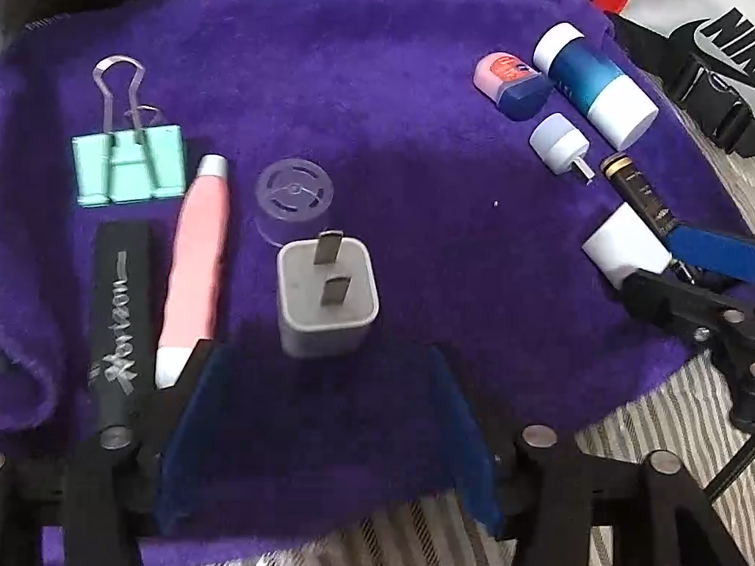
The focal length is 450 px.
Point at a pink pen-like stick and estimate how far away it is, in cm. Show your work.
Position in the image: (198, 260)
Edge pixels: (170, 268), (221, 276)
Size in the image = sqrt((221 - 170)^2 + (276 - 268)^2) = 52 px
Real size ≈ 1.7 cm
Distance from the camera = focal length * real size / size in the image = 450 * 1.7 / 52 = 14.7 cm
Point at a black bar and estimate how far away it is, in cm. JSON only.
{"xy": [120, 313], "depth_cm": 12.9}
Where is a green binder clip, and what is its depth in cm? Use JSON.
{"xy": [128, 166], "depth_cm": 15.6}
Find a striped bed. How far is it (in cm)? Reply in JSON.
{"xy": [664, 429], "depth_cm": 13.8}
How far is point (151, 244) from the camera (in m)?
0.15
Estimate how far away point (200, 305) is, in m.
0.13
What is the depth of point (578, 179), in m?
0.20
